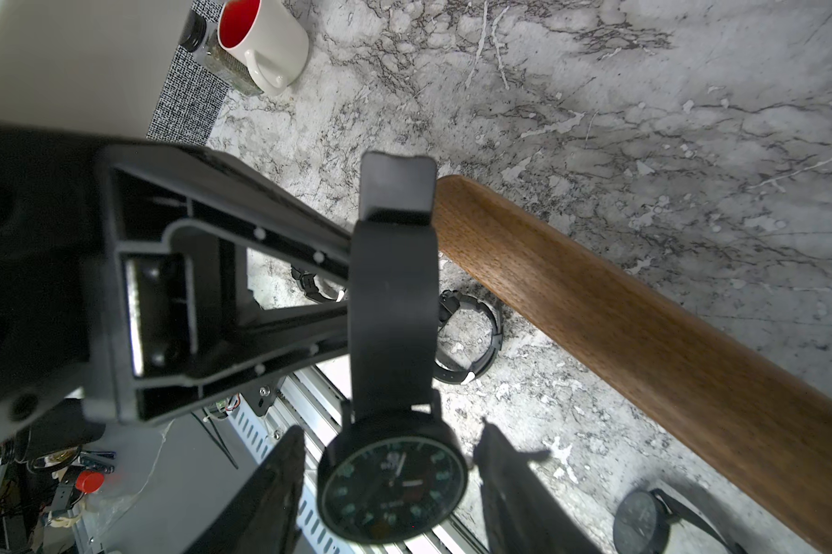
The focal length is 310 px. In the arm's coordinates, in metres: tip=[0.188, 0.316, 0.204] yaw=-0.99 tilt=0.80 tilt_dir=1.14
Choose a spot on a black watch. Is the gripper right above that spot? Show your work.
Black watch: at (391, 484)
Going straight down, the gripper lands at: (394, 445)
Offset right in the image: about 0.007 m
Offset up in the image: about -0.004 m
Image right, in the arm's axes = (cos(yaw), sin(yaw)) = (cos(-0.99), sin(-0.99)) = (0.549, -0.836)
Image up, in the arm's axes = (-sin(yaw), cos(yaw)) = (0.836, 0.549)
Move = offset right * image right + offset up * image up = 0.007 * (0.549, -0.836) + (-0.004) * (0.836, 0.549) = (0.000, -0.008) m
New position = tip + move = (0.188, 0.316) + (0.000, -0.008) = (0.188, 0.308) m
Distance to move = sqrt(0.000^2 + (-0.008)^2) = 0.008 m
Lined up (within 0.02 m)? 0.008 < 0.02, so yes
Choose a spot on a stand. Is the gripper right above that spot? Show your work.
Stand: at (632, 335)
Going straight down, the gripper lands at: (394, 445)
Offset right in the image: about 0.078 m
Offset up in the image: about 0.031 m
Image right, in the arm's axes = (cos(yaw), sin(yaw)) = (cos(-0.99), sin(-0.99)) = (0.549, -0.836)
Image up, in the arm's axes = (-sin(yaw), cos(yaw)) = (0.836, 0.549)
Move = offset right * image right + offset up * image up = 0.078 * (0.549, -0.836) + 0.031 * (0.836, 0.549) = (0.069, -0.048) m
New position = tip + move = (0.188, 0.316) + (0.069, -0.048) = (0.257, 0.268) m
Distance to move = sqrt(0.069^2 + (-0.048)^2) = 0.084 m
Lined up (within 0.02 m)? 0.084 >= 0.02, so no
